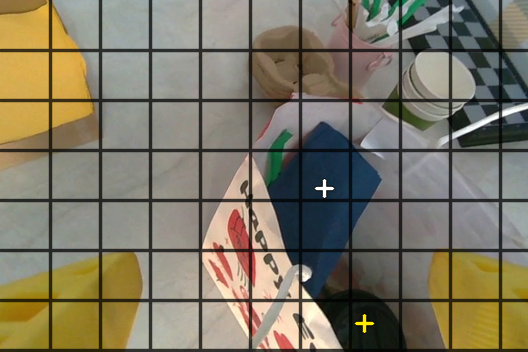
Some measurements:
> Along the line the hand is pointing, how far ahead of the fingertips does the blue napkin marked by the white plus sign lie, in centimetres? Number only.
16.4
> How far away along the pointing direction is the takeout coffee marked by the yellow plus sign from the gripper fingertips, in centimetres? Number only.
13.2
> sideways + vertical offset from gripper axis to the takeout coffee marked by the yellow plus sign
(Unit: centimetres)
7.0 to the right, then 20.4 down
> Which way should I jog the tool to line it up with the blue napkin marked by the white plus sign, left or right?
right
